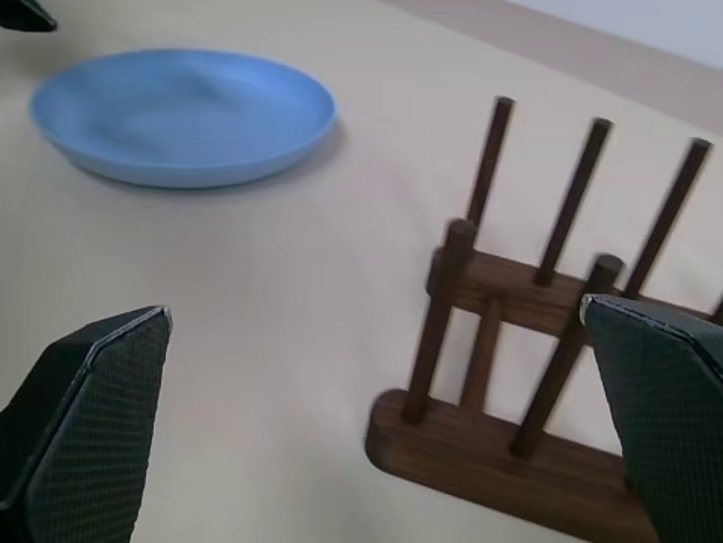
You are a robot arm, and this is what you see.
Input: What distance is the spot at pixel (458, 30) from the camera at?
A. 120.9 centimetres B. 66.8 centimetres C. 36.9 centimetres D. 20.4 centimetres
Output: B.
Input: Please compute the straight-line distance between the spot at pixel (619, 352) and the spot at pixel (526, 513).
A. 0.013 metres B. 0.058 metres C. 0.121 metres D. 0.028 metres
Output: C.
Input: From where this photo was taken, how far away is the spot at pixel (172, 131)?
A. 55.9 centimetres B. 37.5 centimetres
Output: B.
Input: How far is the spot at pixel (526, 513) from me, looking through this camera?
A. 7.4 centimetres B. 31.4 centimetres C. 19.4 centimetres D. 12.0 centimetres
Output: C.
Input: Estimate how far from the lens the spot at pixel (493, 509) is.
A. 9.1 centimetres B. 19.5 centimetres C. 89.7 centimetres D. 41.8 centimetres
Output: B.
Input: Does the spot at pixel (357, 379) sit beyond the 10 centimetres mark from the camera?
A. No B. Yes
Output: B.
